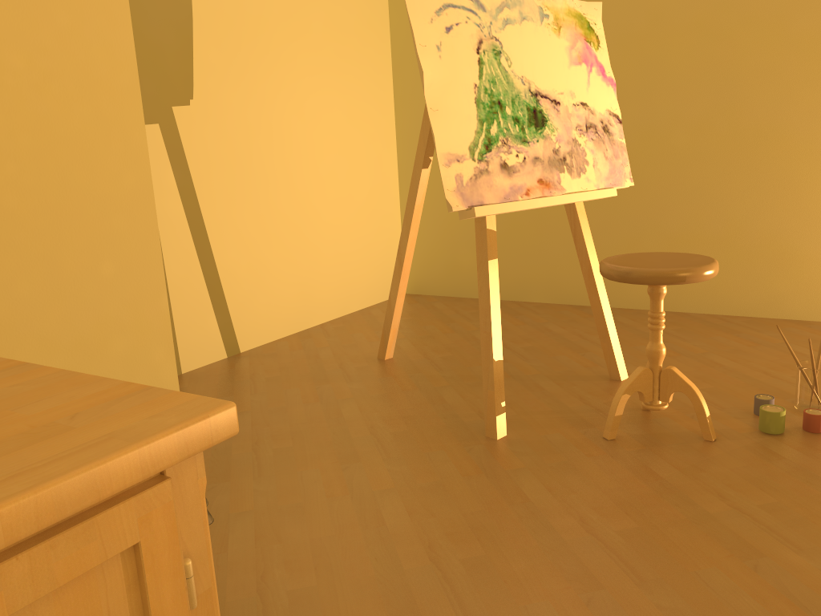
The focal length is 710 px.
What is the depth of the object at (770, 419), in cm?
222.1
